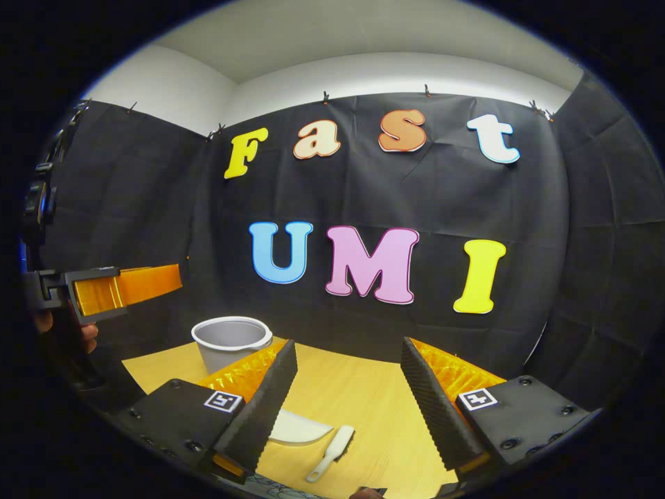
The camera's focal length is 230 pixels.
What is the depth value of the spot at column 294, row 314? 0.824 m
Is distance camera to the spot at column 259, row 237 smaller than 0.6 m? no
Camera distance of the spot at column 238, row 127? 0.813 m
